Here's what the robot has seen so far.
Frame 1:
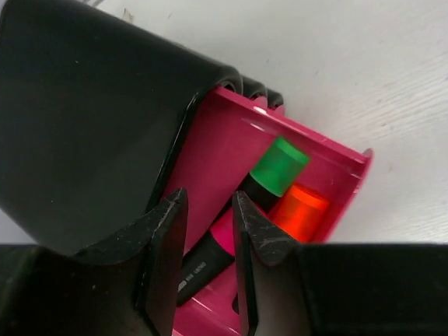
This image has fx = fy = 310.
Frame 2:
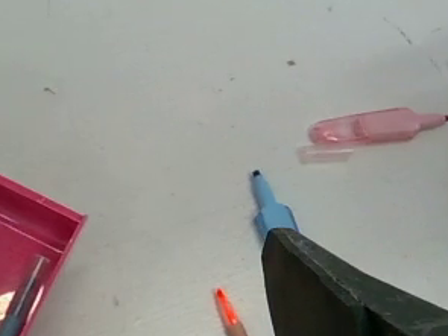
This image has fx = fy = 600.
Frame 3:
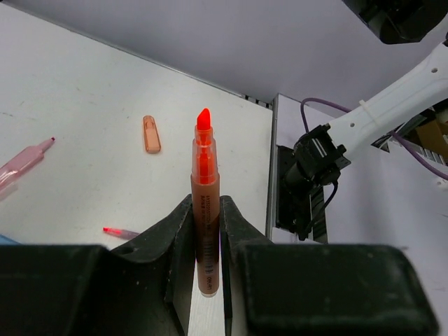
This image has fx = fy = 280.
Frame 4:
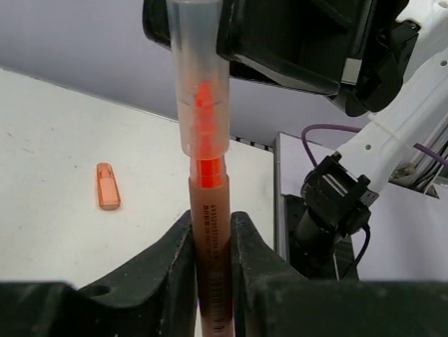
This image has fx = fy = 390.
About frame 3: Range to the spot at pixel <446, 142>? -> Estimated at 70.7 inches.
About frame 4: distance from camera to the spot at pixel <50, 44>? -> I'd say 28.2 inches.
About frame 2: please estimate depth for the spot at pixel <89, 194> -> 17.2 inches.
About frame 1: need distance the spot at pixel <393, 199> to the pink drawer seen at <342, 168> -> About 5.5 inches.
